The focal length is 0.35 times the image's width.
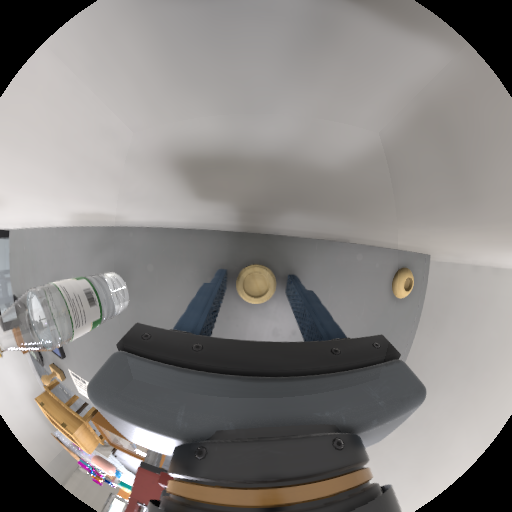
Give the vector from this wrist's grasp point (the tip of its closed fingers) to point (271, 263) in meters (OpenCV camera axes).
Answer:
(0.017, -0.021, 0.007)

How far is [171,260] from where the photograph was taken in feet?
0.687

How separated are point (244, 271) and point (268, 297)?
0.041 m

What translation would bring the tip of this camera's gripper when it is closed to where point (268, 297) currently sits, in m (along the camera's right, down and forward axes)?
(0.013, 0.019, 0.000)

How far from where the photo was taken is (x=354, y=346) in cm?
6.9

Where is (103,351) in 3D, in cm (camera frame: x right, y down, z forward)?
(-27.6, 17.3, 21.3)

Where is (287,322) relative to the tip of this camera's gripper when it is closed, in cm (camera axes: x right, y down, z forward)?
(3.9, 5.5, 1.1)

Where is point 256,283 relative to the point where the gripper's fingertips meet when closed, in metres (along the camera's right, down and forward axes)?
(-0.001, 0.002, 0.002)

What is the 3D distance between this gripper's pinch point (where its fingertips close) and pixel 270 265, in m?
0.025

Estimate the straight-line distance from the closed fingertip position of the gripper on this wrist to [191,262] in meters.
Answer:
0.082

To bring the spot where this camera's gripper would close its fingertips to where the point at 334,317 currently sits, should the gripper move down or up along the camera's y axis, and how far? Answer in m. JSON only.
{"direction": "down", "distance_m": 0.053}

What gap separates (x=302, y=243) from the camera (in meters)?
0.213

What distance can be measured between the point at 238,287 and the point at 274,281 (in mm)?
42

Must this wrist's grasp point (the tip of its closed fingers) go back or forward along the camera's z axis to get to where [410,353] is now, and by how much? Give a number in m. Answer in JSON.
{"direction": "forward", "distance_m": 0.460}

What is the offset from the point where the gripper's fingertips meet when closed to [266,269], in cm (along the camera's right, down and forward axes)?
(1.1, -1.4, -0.1)

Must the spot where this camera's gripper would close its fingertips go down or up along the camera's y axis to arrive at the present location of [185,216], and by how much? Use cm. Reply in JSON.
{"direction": "up", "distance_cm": 6.0}

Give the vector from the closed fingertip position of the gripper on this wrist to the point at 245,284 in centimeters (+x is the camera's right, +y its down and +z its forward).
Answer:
(-1.3, 0.4, 0.2)

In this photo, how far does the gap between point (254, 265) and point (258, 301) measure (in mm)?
42

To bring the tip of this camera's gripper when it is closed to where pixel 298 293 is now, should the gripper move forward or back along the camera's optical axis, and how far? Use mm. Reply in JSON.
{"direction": "back", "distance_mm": 51}

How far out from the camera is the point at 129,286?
8.24 inches
